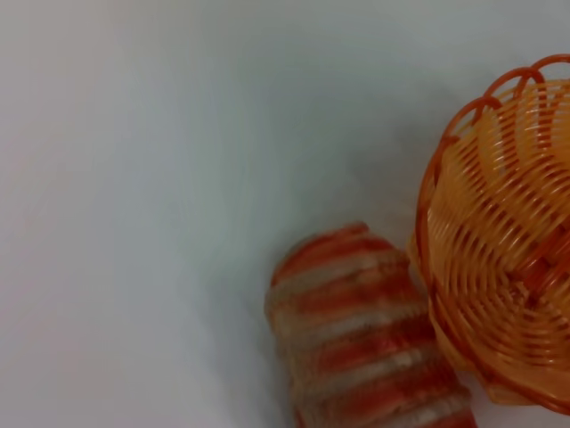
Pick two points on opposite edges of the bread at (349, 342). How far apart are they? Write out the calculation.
Actual size ≈ 5.4 cm
Edge pixels: (282, 361), (429, 321)
Apparent size = √((429 − 282)² + (361 − 321)²) = 152 px
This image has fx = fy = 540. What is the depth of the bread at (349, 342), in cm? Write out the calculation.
Depth = focal length × actual size ÷ apparent size = 540 × 5.4 ÷ 152 = 19.2 cm
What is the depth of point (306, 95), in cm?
26.1
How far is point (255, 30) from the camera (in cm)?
27.0
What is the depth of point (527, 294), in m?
0.212
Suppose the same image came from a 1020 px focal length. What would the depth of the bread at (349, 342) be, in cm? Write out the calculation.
Depth = focal length × actual size ÷ apparent size = 1020 × 5.4 ÷ 152 = 36.2 cm
